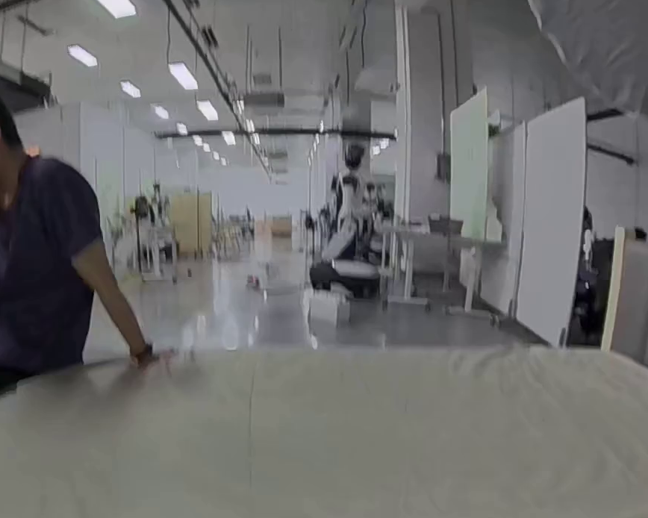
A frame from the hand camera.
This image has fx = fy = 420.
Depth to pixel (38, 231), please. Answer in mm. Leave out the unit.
848
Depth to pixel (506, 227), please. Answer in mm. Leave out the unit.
4187
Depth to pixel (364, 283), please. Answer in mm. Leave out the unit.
4371
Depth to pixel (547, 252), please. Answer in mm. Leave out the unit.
3335
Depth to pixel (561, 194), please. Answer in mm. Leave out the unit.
3119
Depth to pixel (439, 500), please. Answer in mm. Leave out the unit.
500
